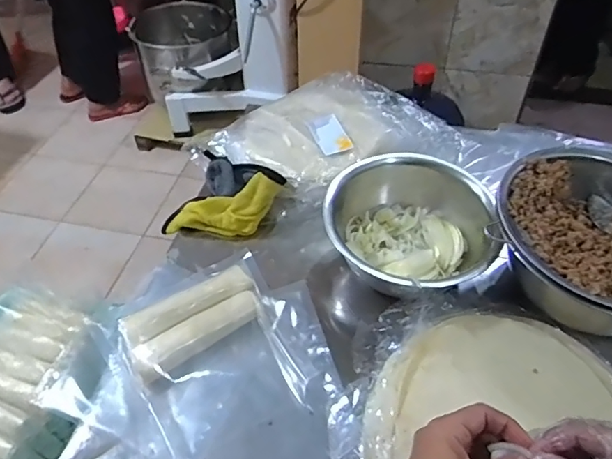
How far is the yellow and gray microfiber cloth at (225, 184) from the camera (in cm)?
64.6
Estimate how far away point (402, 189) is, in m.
0.511
